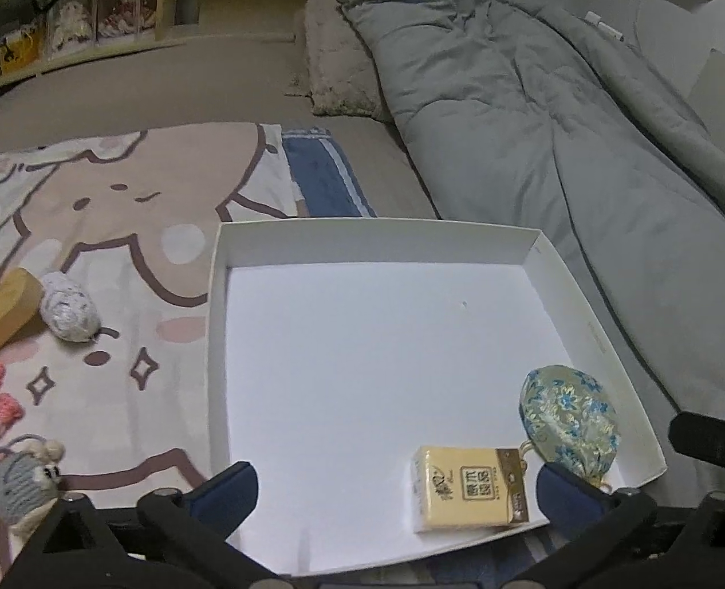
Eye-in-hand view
the spot at pixel (404, 298) or the spot at pixel (430, 171) nearer camera:
the spot at pixel (404, 298)
the spot at pixel (506, 83) camera depth:
58.3 centimetres
distance camera to the spot at pixel (461, 395):
32.0 centimetres
sensor-to-spot at pixel (153, 425) distance:
26.5 centimetres
the spot at pixel (547, 419) depth from viewpoint:
28.4 centimetres
measured depth of the spot at pixel (669, 162):
51.7 centimetres
the spot at pixel (669, 162) distance from the spot at pixel (547, 419):
51.2 centimetres
line length the spot at pixel (506, 83) to the spot at pixel (404, 298):
43.4 centimetres
